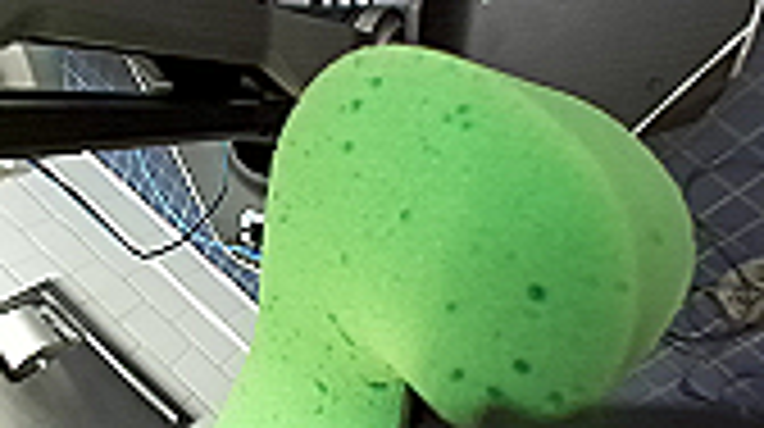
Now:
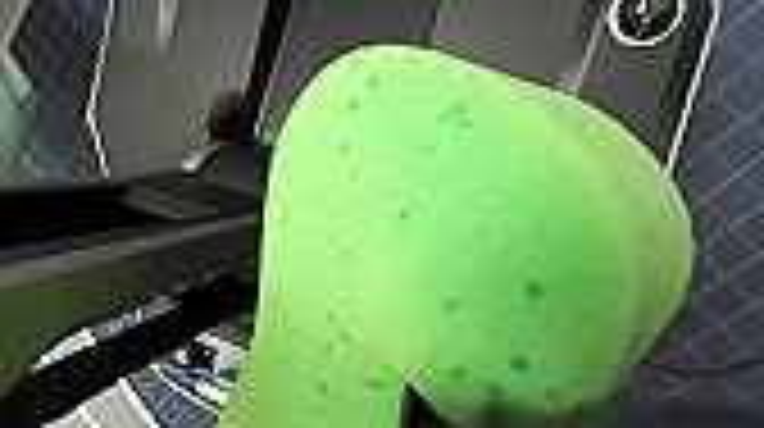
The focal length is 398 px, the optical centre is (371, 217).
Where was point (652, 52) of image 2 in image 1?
out of view
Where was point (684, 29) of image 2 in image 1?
out of view
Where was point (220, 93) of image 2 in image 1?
out of view
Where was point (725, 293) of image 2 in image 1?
out of view
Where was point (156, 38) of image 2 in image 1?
out of view
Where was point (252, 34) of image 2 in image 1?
out of view
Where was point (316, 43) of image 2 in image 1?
out of view
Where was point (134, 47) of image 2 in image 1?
out of view
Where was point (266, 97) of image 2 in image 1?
out of view
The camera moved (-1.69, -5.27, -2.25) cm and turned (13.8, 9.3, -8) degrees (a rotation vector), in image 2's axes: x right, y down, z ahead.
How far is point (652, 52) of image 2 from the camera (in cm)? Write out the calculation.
In image 1: out of view, so can't triangulate
Depth ~ 33.0 cm
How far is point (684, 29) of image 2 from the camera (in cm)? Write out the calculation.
In image 1: out of view, so can't triangulate
Depth ~ 32.5 cm
